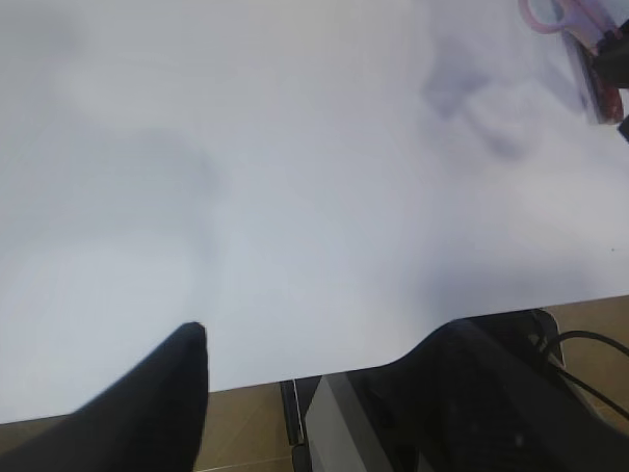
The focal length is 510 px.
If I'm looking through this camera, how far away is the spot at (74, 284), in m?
Approximately 0.34 m
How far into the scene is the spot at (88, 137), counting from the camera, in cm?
Approximately 34 cm
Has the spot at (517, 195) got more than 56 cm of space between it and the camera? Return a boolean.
False
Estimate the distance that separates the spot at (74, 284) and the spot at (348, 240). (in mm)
Approximately 184 mm
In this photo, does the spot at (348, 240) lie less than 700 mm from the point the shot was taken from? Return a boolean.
True
